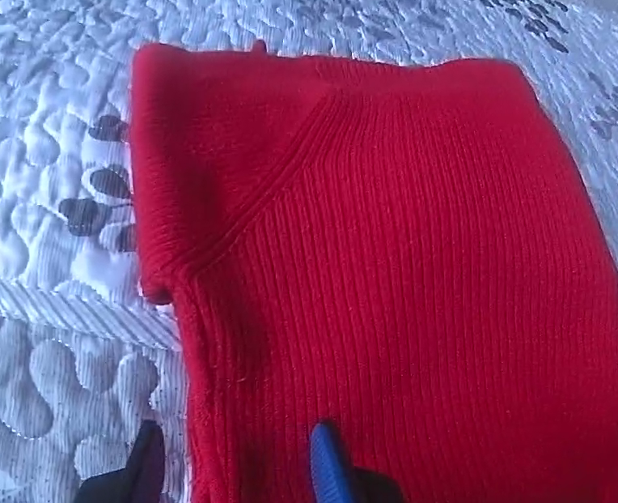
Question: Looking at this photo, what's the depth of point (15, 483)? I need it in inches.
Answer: 5.5 inches

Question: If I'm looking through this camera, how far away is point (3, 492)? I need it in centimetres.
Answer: 13.7 centimetres

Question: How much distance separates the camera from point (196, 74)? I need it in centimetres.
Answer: 23.6 centimetres

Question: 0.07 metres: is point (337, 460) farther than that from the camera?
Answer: yes

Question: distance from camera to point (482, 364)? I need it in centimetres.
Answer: 18.5 centimetres

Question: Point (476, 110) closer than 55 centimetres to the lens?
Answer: yes

